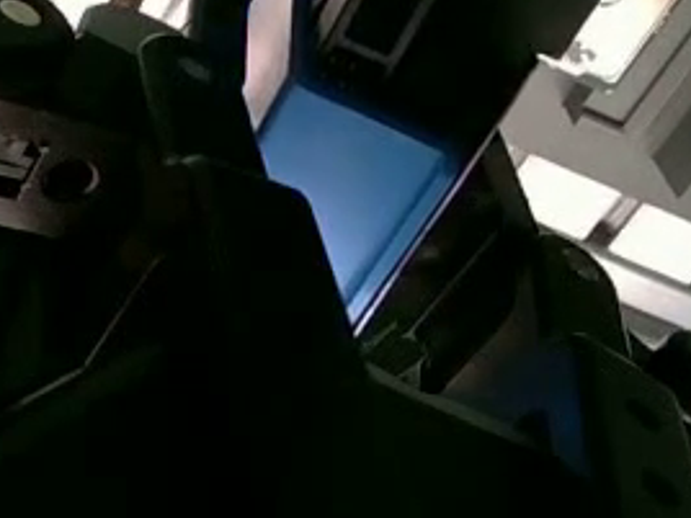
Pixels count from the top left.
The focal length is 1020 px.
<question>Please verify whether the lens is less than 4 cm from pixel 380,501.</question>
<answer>No</answer>
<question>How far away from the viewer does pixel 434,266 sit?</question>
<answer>Approx. 13.3 cm</answer>
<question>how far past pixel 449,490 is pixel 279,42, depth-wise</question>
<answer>Approx. 3.6 cm</answer>
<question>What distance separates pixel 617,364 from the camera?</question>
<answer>Approx. 10.7 cm</answer>
